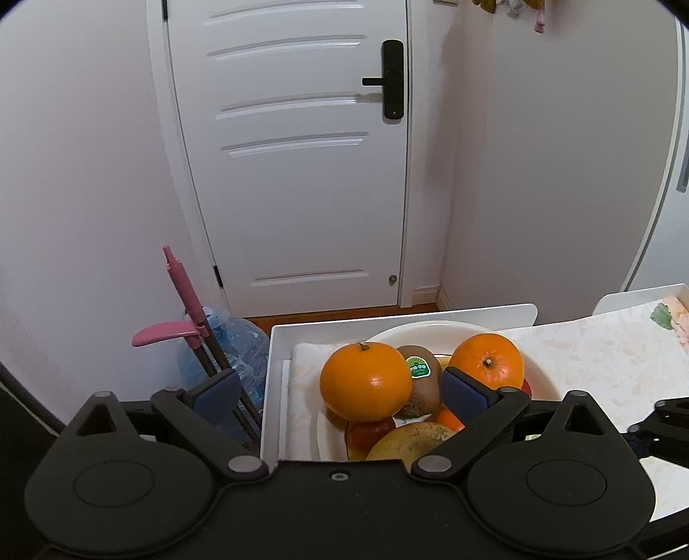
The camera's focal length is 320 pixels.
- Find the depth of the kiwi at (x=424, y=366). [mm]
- The depth is 229 mm.
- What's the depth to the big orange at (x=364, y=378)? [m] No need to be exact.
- It's about 0.19 m away.
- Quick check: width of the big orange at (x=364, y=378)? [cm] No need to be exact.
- Just about 6 cm.
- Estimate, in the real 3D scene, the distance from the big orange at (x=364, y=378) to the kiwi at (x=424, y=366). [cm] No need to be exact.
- 6 cm
